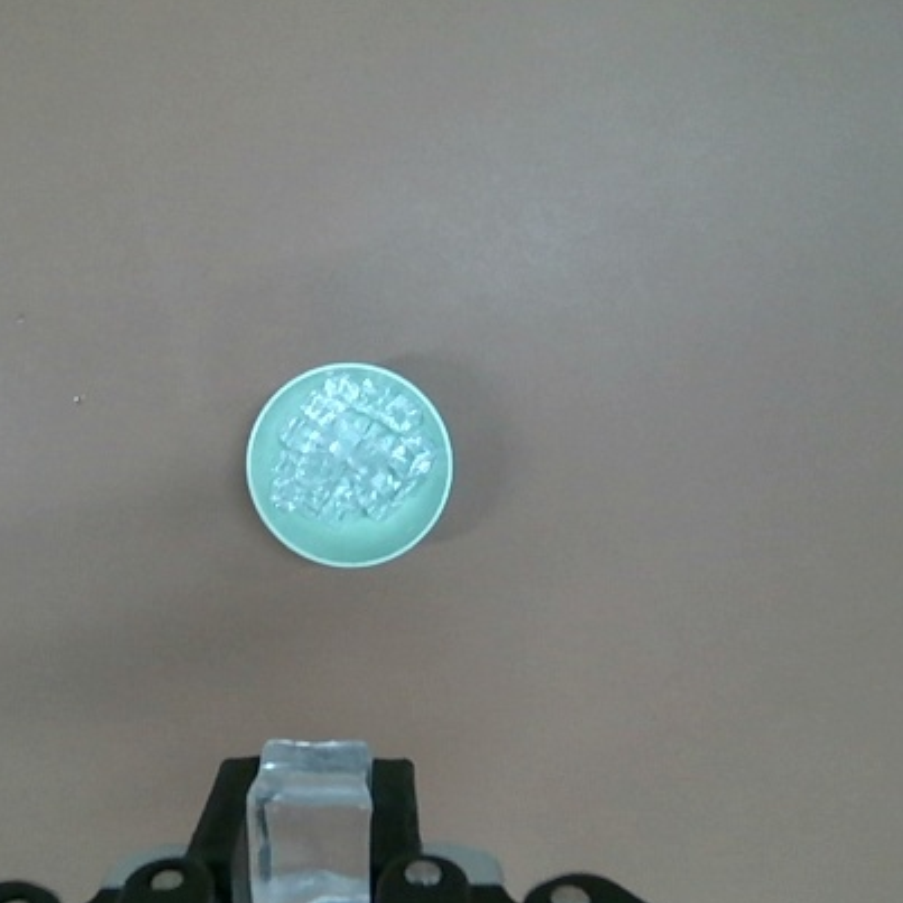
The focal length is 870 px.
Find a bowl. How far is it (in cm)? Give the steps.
Location: (348, 464)
Opposite edges: (245, 466), (453, 466)
Size in the image = 453 - 245 = 208 px
Real size ≈ 13.6 cm
Depth = focal length × real size / size in the image = 870 × 13.6 / 208 = 56.9 cm
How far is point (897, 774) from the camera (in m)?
0.640
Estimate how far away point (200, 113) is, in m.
0.575
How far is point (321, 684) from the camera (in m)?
0.645
